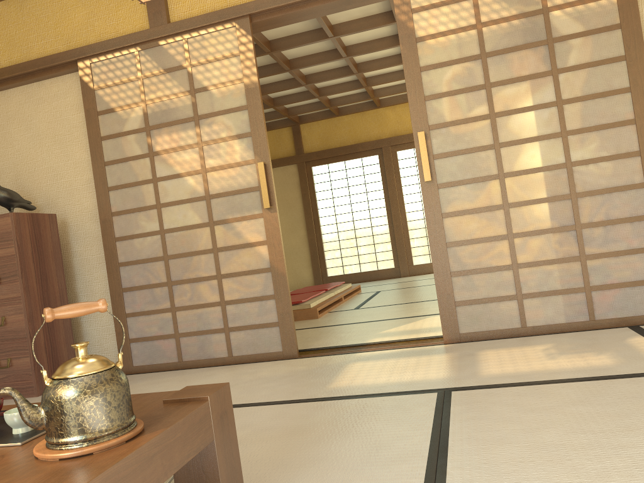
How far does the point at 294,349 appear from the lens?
3.63m

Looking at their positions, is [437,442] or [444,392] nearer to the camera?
[437,442]

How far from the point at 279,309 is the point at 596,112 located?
2.23 m

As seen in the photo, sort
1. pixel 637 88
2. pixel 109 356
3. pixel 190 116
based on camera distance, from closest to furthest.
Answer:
pixel 637 88
pixel 190 116
pixel 109 356

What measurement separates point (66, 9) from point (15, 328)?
7.65 ft

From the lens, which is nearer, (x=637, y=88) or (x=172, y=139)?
(x=637, y=88)

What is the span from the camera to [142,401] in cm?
149

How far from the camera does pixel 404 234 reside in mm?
9419

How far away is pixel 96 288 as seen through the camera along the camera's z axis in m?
4.10

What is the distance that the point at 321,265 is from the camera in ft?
32.1

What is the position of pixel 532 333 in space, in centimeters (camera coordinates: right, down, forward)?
(124, 54, 327)

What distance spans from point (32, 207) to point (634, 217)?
13.0 ft

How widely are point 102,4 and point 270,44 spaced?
7.83ft

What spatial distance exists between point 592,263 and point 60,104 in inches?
149

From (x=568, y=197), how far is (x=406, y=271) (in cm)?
622

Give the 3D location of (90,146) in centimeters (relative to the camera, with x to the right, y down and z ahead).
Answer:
(-165, -67, 396)

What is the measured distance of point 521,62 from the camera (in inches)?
128

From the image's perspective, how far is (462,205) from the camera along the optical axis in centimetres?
336

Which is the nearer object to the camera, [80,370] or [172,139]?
[80,370]

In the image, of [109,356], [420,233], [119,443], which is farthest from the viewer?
[420,233]

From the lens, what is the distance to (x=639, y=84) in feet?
10.2

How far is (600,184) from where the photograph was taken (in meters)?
3.17

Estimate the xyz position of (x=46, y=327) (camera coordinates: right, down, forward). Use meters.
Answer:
(-1.83, 0.58, 3.71)
